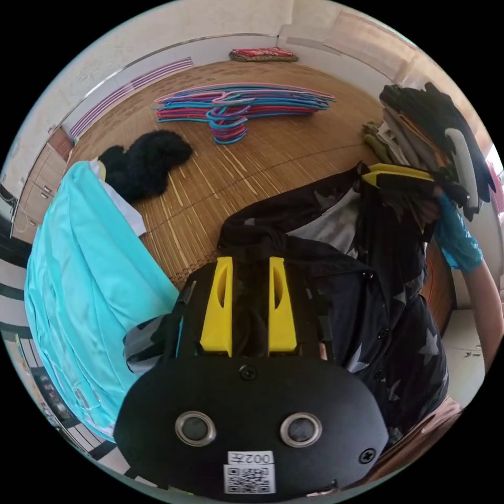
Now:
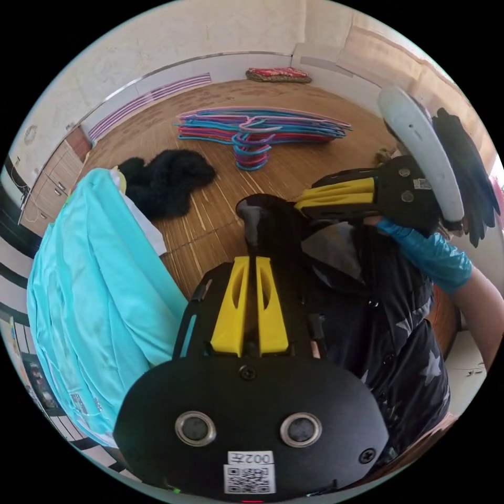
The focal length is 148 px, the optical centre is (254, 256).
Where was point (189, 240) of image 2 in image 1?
[167, 218]
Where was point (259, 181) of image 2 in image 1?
[236, 153]
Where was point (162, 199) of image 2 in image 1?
[139, 180]
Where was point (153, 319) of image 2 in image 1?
[132, 296]
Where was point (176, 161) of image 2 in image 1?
[151, 142]
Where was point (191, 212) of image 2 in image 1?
[169, 190]
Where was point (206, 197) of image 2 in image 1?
[183, 174]
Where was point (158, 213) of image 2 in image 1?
[137, 195]
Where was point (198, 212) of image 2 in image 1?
[175, 190]
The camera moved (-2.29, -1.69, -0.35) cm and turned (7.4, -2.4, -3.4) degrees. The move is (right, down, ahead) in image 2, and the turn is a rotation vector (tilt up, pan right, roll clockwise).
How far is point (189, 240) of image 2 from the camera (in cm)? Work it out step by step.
In image 1: (167, 218)
Lens distortion: too large to triangulate
Estimated depth ≈ 23.7 cm
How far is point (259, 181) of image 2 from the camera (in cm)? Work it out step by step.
In image 1: (236, 153)
Lens distortion: too large to triangulate
Estimated depth ≈ 28.3 cm
